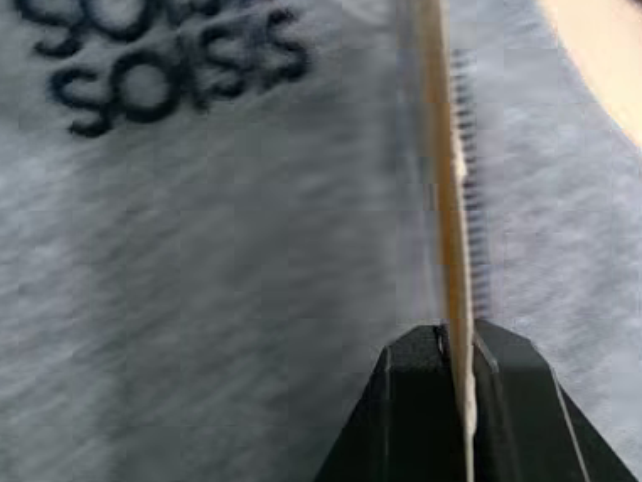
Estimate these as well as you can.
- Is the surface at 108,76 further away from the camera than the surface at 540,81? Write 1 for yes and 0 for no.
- 0
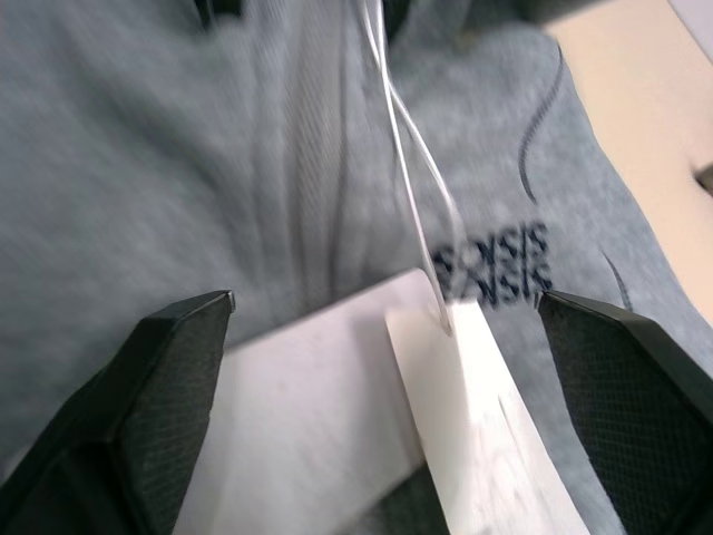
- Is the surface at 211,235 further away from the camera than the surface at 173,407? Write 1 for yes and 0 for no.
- 1
